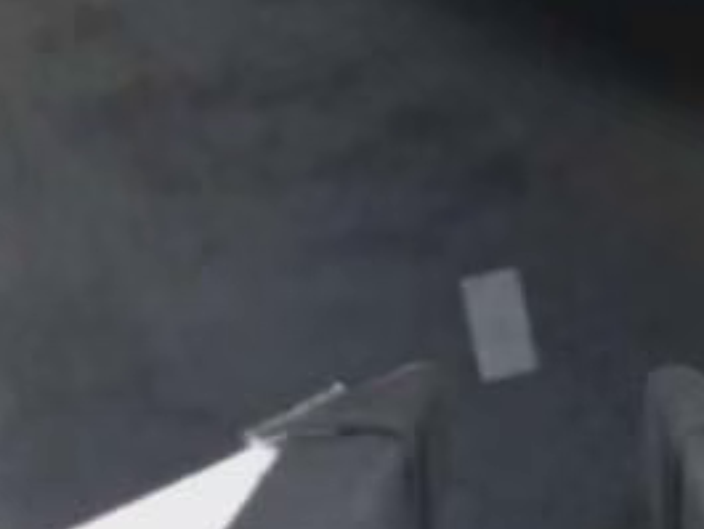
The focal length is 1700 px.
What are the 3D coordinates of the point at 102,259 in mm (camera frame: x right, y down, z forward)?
(-44, -1, 306)

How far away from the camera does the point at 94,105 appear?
1.032 feet

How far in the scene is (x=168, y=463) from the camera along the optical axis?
293 millimetres

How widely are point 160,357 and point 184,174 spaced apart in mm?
34

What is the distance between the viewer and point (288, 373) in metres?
0.296

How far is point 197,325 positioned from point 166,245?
16 mm

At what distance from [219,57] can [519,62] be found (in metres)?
0.054

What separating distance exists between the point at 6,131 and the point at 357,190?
6.4cm

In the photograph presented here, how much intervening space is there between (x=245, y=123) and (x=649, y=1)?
0.076 meters

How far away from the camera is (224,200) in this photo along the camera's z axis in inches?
12.07

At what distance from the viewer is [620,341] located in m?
0.291

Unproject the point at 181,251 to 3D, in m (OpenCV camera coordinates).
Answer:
(-0.030, -0.002, 0.305)

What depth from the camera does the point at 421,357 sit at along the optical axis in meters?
0.294

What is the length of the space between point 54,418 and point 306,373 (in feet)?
0.144

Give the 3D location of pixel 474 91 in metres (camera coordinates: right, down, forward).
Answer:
(0.022, -0.031, 0.308)

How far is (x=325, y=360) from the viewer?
0.296 m

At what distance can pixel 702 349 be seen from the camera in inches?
11.39

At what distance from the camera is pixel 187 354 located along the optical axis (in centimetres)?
29.9
